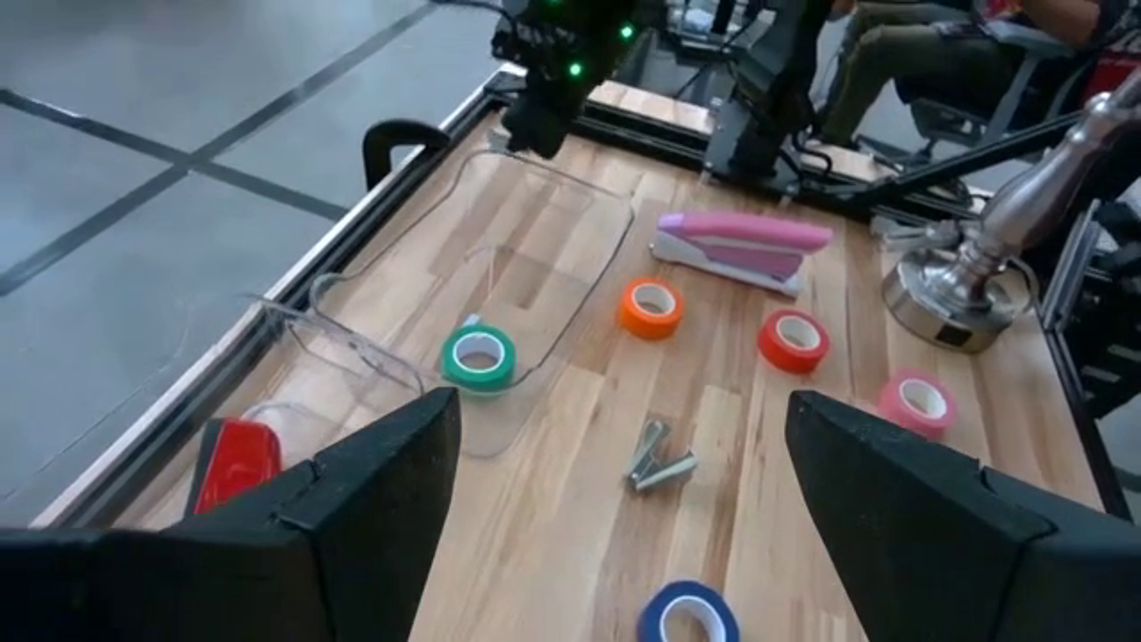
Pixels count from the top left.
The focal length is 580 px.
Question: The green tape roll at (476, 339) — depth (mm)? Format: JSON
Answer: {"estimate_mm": 493}

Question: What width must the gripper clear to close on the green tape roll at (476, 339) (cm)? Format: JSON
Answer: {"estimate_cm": 5.9}

